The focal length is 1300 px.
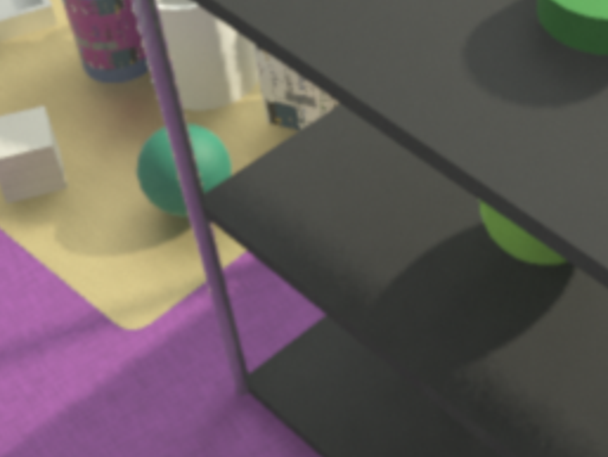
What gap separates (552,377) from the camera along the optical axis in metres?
0.631

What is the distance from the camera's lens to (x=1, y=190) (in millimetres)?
1024

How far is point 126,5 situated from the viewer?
3.438ft

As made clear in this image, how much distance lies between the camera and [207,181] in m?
0.942

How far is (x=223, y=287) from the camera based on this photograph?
0.791 m

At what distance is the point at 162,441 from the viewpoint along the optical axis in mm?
853

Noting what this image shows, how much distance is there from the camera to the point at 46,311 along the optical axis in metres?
0.938

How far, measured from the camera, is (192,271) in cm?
94.7
